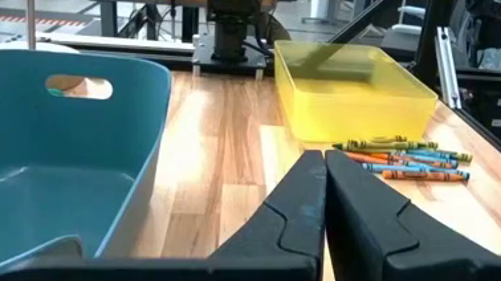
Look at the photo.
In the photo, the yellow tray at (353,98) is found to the right of the gripper.
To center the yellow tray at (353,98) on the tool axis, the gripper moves 6.9 cm right and 12.3 cm down.
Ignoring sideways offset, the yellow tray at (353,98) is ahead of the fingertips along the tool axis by 39.2 cm.
